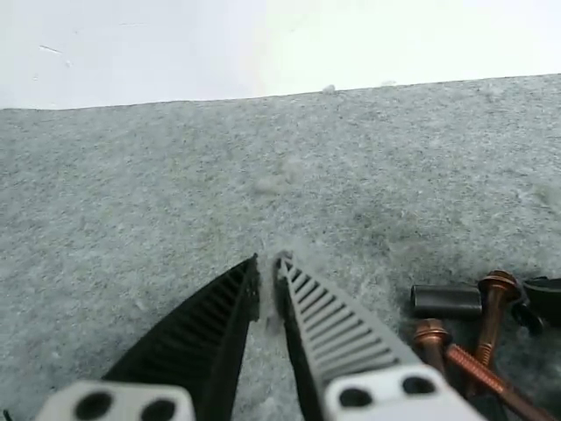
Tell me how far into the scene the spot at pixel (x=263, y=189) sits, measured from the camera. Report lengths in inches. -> 13.0 in
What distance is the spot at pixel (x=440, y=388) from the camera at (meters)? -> 0.073 m
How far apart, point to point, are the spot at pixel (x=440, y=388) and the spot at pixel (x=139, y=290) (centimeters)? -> 23.0 cm
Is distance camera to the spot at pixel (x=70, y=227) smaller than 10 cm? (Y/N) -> N
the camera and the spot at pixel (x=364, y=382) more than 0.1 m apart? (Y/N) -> N
